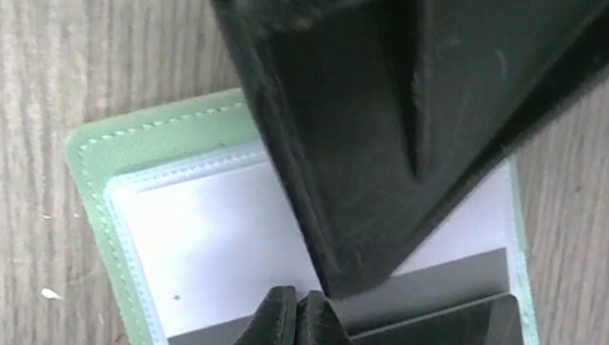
The depth at the surface at (115, 80) is 14.6 centimeters.
The distance of the surface at (115, 80) from the surface at (332, 95) is about 6.9 centimeters.
Measured in 3D, the distance from the surface at (9, 14) to the surface at (363, 341) is 10.9 centimeters.
Measured from the camera, the closer of the surface at (589, 12) and the surface at (118, 171) is the surface at (589, 12).
The depth of the surface at (9, 14) is 14.0 centimeters.
A straight line from the surface at (431, 136) to the surface at (118, 171) would be 7.6 centimeters long.
